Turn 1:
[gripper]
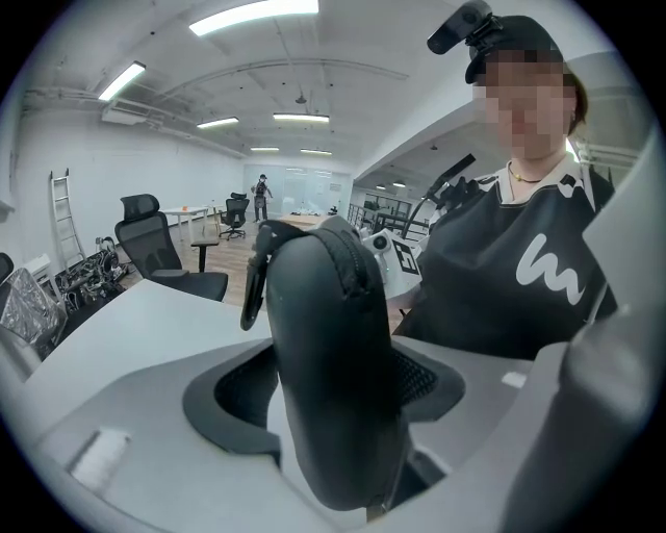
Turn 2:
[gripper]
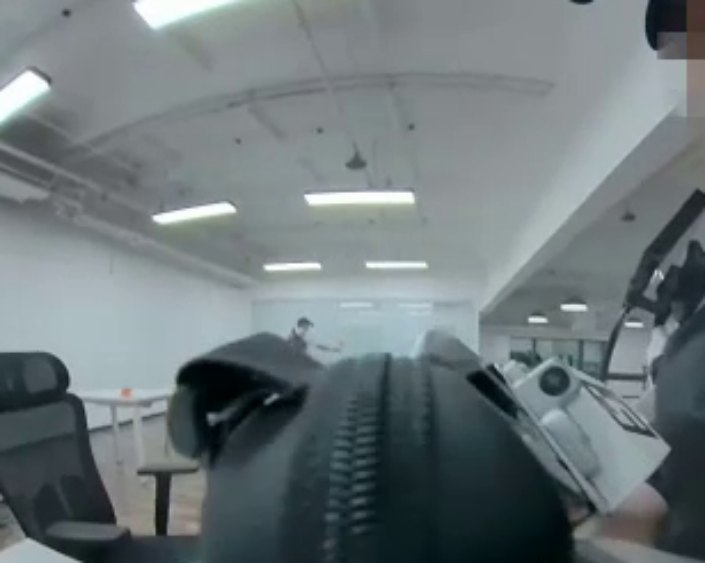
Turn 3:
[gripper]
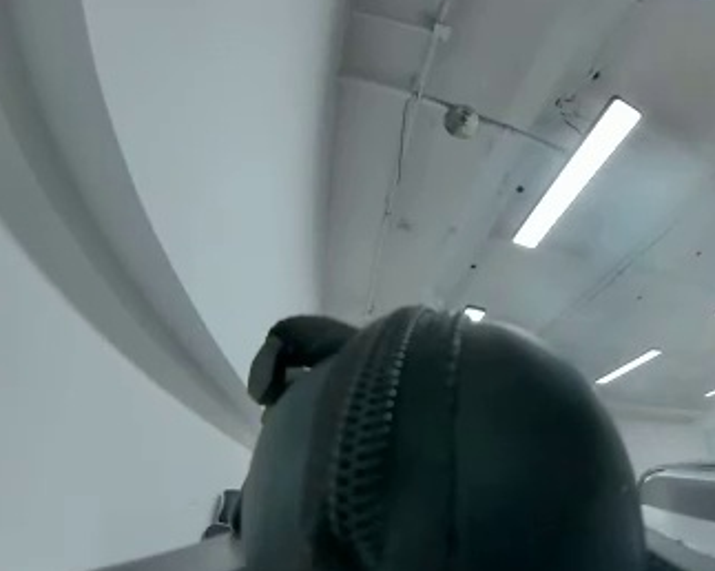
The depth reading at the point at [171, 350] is 41 inches.
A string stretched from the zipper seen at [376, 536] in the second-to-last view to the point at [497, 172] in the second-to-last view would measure 165 inches.
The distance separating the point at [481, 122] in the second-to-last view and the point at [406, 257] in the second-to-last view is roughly 105 inches.
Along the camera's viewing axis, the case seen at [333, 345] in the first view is 3 inches out.
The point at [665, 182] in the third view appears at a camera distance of 73 inches.
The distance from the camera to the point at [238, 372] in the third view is 50 inches.
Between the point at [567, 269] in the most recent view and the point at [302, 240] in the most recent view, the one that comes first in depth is the point at [302, 240] in the most recent view.
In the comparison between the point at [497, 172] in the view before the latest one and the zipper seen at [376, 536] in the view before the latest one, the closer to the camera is the zipper seen at [376, 536] in the view before the latest one.
